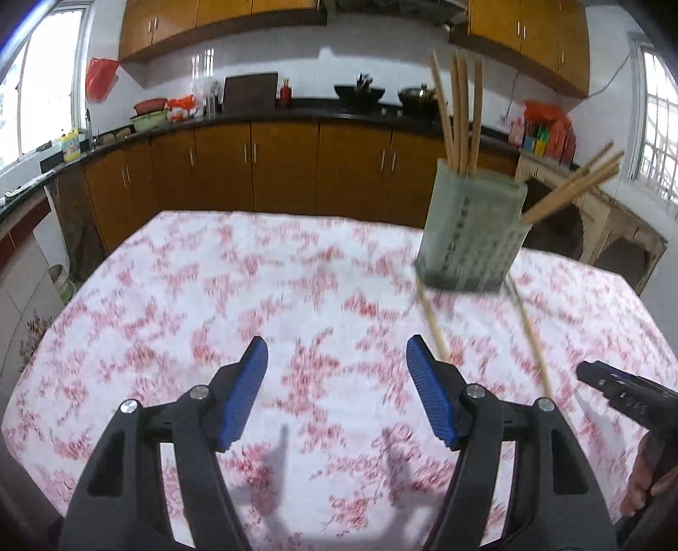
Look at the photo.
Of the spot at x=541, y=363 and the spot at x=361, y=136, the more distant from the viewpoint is the spot at x=361, y=136.
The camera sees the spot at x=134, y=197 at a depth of 1.20 meters.
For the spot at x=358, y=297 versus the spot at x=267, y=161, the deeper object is the spot at x=267, y=161.
